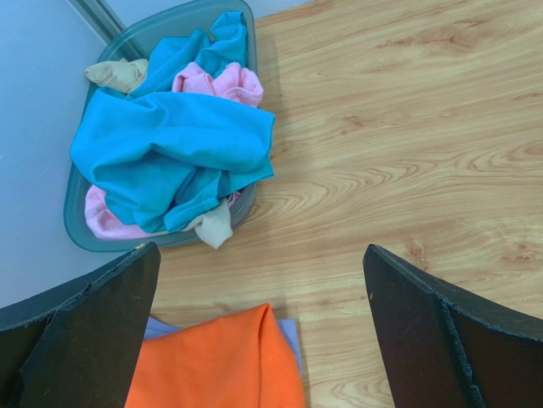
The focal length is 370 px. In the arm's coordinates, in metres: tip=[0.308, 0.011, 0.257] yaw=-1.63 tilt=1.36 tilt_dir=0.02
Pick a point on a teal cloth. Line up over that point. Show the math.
Teal cloth: at (171, 149)
Where the gripper would land: (346, 336)
Gap right in the image ≈ -0.115 m
Gap up in the image ≈ 0.136 m
Image right, in the arm's axes = (cos(yaw), sin(yaw)) = (cos(-1.63), sin(-1.63)) = (-0.059, -0.998)
Image up, in the arm's axes = (-sin(yaw), cos(yaw)) = (0.998, -0.059)
Move = gap right × image right + gap up × image up = -0.115 × (-0.059, -0.998) + 0.136 × (0.998, -0.059) = (0.143, 0.107) m
New position = tip + move = (0.308, 0.011) + (0.143, 0.107) = (0.451, 0.118) m
Length of the move = √(0.143² + 0.107²) = 0.179 m
Lined up before the move (within 0.02 m)? 0.179 ≥ 0.02, so no
